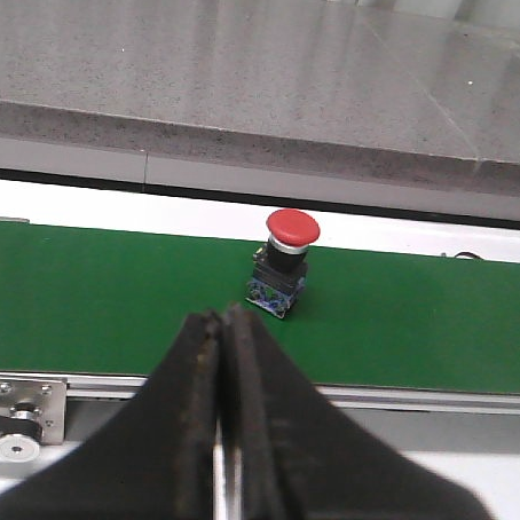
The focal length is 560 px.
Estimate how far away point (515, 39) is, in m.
1.127
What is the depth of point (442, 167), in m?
0.637
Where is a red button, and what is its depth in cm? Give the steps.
Position in the image: (293, 227)
Opposite edges: (267, 221), (319, 234)
Size in pixels = sqrt((319 - 267)^2 + (234 - 221)^2) = 54 px
Physical size ≈ 3.7 cm
Distance from the camera = focal length * physical size / size in pixels = 560 * 3.7 / 54 = 38.4 cm
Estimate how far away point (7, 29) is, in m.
0.724
